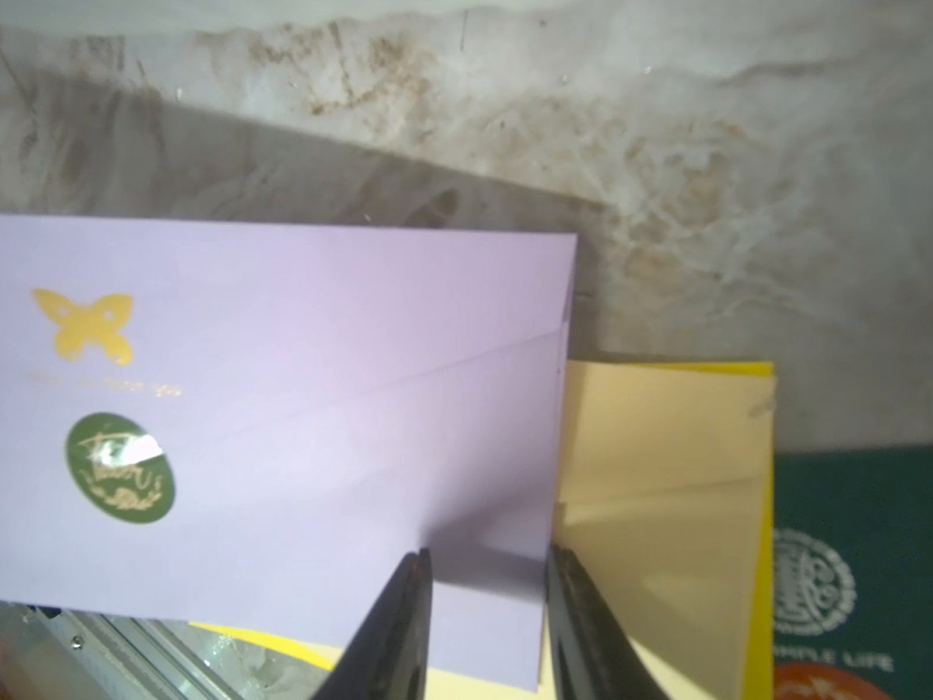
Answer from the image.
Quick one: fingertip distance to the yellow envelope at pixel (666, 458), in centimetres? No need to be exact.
It measures 5 centimetres.
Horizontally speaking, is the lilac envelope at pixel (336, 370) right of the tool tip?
nope
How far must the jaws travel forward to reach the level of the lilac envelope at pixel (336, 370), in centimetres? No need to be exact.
The lilac envelope at pixel (336, 370): 2 centimetres.
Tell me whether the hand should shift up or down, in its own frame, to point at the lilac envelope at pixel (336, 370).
Move the gripper up.
